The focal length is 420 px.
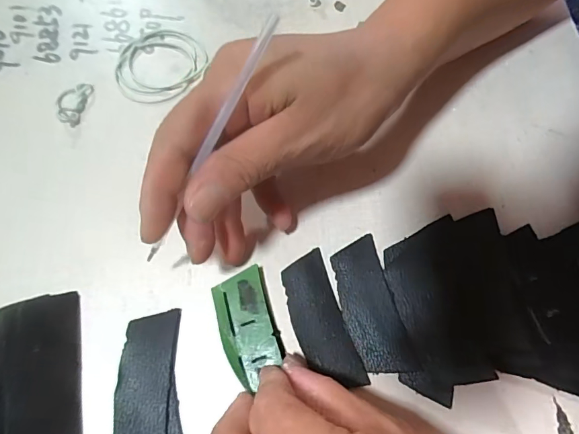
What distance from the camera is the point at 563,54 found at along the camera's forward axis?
27.6 centimetres

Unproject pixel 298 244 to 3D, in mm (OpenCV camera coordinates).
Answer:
(5, 15, 234)

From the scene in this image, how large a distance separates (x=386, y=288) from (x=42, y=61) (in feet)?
0.865

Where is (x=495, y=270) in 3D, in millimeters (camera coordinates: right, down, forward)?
(107, 28, 220)

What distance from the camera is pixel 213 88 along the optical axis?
16.6 cm

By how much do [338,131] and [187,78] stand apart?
13.7 centimetres

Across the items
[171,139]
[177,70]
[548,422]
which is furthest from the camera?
[177,70]

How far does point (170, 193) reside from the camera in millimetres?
176

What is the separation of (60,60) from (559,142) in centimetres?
32.0

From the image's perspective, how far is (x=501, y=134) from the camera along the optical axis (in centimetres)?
25.5

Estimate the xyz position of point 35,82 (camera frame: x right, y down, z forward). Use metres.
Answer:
(-0.163, -0.086, 0.273)

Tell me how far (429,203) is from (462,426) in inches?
4.48

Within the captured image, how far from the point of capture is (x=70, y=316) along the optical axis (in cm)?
21.5

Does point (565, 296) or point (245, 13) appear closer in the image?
point (565, 296)

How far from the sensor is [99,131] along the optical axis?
0.868 feet

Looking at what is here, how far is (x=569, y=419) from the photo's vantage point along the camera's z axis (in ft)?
0.660

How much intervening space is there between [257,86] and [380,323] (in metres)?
0.130

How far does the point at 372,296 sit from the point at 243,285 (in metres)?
0.067

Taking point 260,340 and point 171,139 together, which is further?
point 260,340

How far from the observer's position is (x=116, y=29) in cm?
29.1

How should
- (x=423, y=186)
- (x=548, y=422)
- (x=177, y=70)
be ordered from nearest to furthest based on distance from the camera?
(x=548, y=422) → (x=423, y=186) → (x=177, y=70)

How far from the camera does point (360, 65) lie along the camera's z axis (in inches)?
7.02

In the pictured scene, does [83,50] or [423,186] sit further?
[83,50]
